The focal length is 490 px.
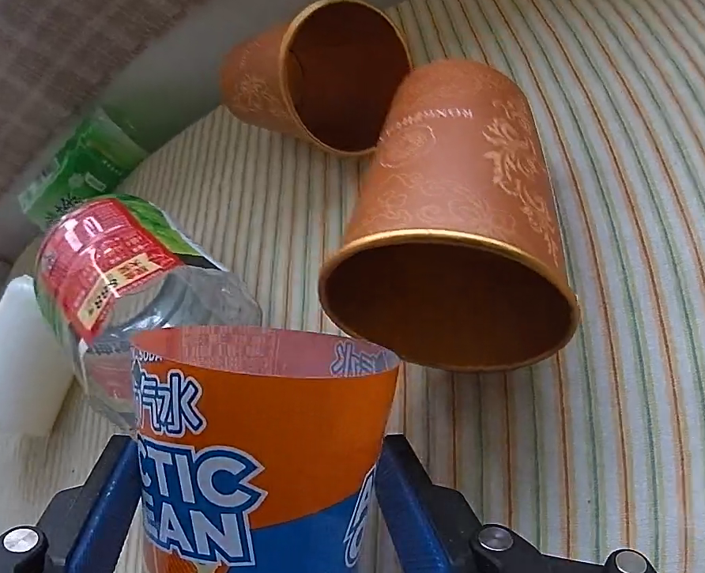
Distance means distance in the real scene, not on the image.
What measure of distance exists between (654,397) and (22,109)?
0.470 meters

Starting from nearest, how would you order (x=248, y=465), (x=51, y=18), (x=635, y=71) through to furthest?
1. (x=248, y=465)
2. (x=635, y=71)
3. (x=51, y=18)

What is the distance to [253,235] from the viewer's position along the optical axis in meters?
0.242

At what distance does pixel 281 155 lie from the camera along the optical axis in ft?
0.846

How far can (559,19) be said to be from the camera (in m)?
0.192

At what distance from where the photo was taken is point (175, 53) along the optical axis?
0.320 m

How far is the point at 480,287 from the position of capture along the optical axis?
5.83 inches

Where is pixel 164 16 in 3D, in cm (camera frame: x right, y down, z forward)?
(-12.4, -19.7, 29.1)

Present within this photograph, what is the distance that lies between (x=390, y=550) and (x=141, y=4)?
1.161 feet

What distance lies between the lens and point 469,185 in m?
0.110

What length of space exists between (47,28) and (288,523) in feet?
1.228

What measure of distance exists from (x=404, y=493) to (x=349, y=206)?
143 mm

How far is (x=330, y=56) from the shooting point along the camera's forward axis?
21.9 centimetres

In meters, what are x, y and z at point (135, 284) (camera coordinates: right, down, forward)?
(-0.073, -0.001, 0.153)

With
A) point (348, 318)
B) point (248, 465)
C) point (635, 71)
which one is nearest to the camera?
point (248, 465)

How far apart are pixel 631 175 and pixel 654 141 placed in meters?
0.019

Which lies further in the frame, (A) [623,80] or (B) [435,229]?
(A) [623,80]

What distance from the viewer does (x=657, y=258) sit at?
134 mm

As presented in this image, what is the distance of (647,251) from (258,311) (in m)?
0.150

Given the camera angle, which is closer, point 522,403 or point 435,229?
point 435,229

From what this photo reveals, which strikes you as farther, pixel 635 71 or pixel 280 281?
pixel 280 281

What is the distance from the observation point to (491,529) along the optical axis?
0.262 ft

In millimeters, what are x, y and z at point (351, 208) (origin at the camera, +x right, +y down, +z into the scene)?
(0, -35, 215)
